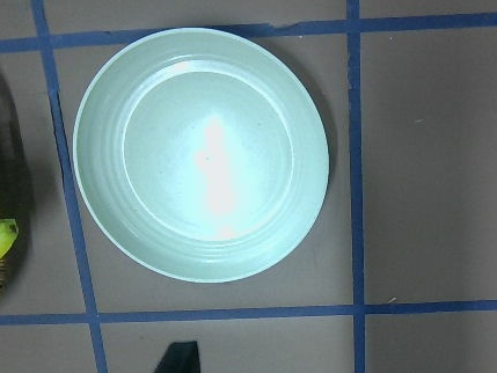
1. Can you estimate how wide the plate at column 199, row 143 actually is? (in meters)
0.197m
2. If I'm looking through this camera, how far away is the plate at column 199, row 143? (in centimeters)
43.2cm
